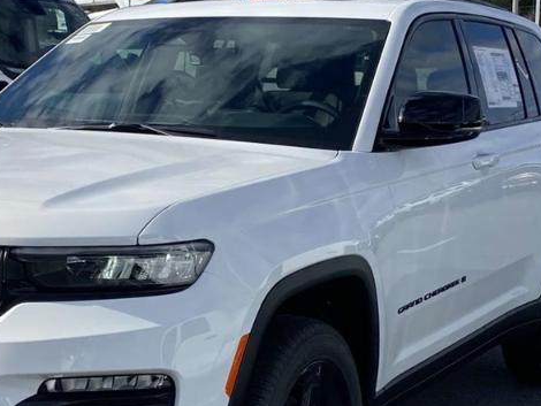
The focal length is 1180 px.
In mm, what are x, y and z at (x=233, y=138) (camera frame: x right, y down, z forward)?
(-133, -227, 4157)

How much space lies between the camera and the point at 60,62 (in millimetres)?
5063

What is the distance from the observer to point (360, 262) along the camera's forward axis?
150 inches

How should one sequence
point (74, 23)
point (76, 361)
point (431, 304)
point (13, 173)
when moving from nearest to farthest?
1. point (76, 361)
2. point (13, 173)
3. point (431, 304)
4. point (74, 23)

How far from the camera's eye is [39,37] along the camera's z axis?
10655 millimetres

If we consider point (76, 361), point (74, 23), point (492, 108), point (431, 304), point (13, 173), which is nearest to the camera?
point (76, 361)

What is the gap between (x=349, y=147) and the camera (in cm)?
405

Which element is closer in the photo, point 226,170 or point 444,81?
point 226,170

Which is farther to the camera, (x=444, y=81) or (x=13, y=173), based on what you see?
(x=444, y=81)

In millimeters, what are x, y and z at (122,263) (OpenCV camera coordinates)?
(-379, 156, 2993)

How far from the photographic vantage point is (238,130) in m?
4.20

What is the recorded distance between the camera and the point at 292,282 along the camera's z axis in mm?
3407

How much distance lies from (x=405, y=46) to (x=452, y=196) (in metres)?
0.60

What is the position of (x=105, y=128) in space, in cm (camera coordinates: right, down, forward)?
(-62, -28, 437)

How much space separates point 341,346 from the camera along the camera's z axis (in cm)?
367

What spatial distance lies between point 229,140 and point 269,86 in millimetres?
355

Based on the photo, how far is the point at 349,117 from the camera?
4177 millimetres

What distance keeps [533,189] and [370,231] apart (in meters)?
1.78

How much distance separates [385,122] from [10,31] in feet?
22.4

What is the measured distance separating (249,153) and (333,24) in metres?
0.91

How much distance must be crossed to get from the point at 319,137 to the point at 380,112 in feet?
0.85

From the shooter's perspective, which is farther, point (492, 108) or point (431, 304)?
point (492, 108)

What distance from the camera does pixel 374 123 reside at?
417 centimetres
